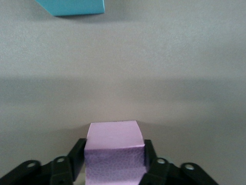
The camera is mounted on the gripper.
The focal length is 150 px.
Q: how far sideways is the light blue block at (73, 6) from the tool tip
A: left: 1.6 inches
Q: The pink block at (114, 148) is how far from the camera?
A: around 5.1 inches
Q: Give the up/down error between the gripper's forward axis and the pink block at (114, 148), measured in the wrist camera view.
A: up: 0.7 inches
